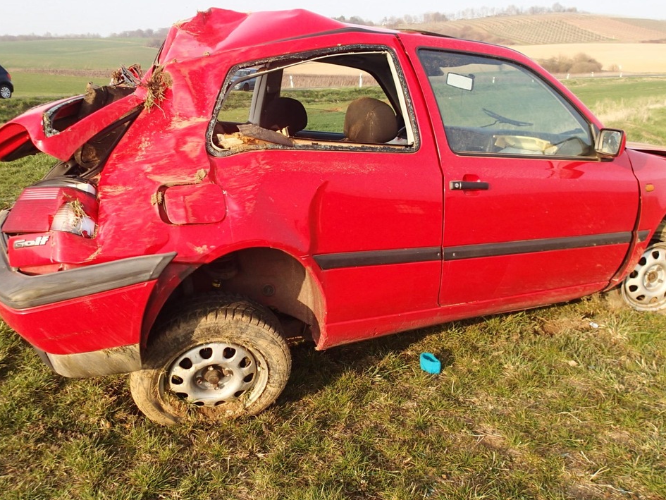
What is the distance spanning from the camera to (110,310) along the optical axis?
7.76ft

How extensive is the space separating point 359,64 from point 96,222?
2113 millimetres

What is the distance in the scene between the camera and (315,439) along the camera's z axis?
277 centimetres

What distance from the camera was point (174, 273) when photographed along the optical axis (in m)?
2.45

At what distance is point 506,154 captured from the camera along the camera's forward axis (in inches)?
129

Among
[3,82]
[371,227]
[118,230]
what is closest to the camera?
[118,230]

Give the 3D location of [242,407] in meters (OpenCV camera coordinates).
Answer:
(-0.47, 0.83, 2.85)

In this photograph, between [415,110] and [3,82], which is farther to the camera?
[3,82]

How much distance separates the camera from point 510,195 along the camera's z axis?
320cm

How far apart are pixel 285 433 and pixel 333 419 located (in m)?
0.28

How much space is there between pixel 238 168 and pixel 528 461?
78.0 inches

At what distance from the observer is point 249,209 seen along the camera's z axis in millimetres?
2523

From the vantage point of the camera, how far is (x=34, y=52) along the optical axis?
70.5 metres

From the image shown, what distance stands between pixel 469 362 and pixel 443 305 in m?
0.51

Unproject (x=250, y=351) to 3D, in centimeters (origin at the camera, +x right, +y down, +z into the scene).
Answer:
(-42, 52, 277)

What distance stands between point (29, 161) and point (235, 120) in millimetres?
7048

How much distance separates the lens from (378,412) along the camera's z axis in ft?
9.90

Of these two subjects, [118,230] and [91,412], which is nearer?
[118,230]

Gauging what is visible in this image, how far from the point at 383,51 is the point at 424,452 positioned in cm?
208

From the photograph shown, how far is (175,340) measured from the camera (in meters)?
2.59

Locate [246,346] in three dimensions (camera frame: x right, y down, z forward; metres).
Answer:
(-0.44, 0.49, 2.74)

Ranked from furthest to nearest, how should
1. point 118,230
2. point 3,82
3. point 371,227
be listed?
1. point 3,82
2. point 371,227
3. point 118,230
